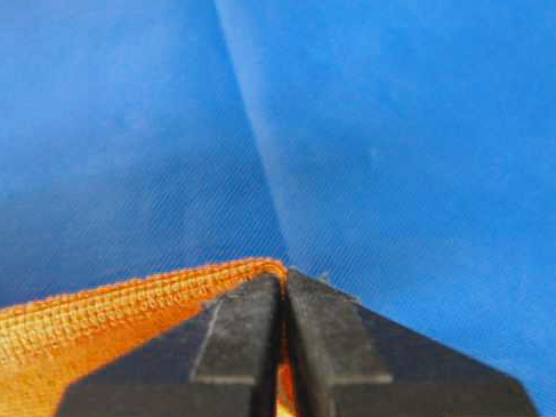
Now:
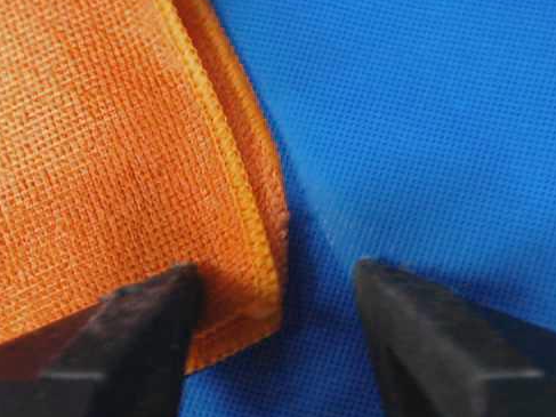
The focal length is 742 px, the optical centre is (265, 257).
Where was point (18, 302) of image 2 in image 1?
out of view
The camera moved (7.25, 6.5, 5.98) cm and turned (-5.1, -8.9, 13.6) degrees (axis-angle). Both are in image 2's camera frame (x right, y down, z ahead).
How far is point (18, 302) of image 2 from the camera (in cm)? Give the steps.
Match in image 1: out of view, so can't triangulate
Depth by eye ~ 16.9 cm
